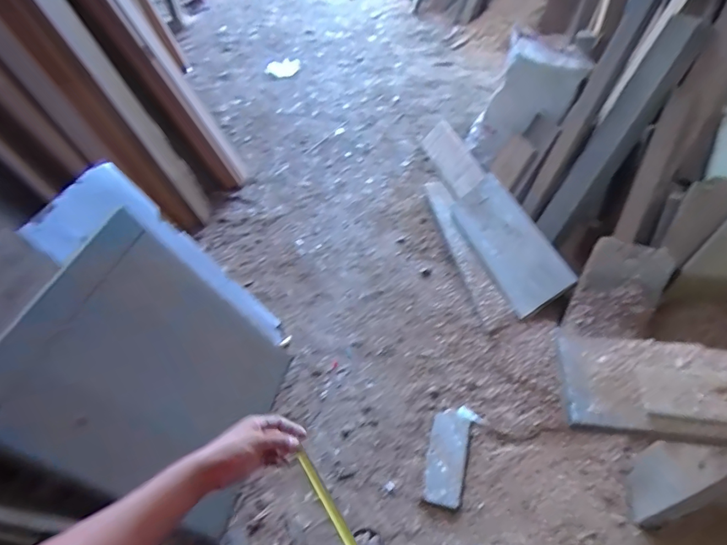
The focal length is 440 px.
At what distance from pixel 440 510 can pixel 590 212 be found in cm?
125.7

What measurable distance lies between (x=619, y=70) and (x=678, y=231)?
22.42 inches

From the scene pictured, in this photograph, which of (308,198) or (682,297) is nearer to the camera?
(682,297)

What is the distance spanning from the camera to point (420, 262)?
1945mm

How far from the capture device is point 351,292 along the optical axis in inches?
74.13

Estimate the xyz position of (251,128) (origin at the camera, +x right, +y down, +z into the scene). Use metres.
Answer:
(-0.653, -0.843, 2.573)

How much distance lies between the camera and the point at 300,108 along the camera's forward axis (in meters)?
2.721

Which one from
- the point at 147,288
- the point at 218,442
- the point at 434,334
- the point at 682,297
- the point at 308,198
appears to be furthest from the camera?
the point at 308,198

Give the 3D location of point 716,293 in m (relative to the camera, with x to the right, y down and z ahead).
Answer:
(1.144, 0.069, 1.424)

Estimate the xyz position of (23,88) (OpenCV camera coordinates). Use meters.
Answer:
(-1.081, -0.585, 1.399)

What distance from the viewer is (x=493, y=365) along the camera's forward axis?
159.6cm

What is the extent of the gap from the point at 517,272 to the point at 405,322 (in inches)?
18.84

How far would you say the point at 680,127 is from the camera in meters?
1.418

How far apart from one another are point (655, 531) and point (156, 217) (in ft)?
5.601

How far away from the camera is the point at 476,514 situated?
1.323m

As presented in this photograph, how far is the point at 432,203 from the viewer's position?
2.117m

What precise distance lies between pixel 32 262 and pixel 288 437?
82.2 cm

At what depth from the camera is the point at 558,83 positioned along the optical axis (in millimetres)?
1780

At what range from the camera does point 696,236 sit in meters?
1.414

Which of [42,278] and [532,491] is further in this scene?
[532,491]

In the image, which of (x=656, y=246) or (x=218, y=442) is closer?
(x=218, y=442)

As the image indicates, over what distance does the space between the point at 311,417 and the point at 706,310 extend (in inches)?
53.28

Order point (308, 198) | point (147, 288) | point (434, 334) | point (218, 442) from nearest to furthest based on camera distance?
point (218, 442), point (147, 288), point (434, 334), point (308, 198)
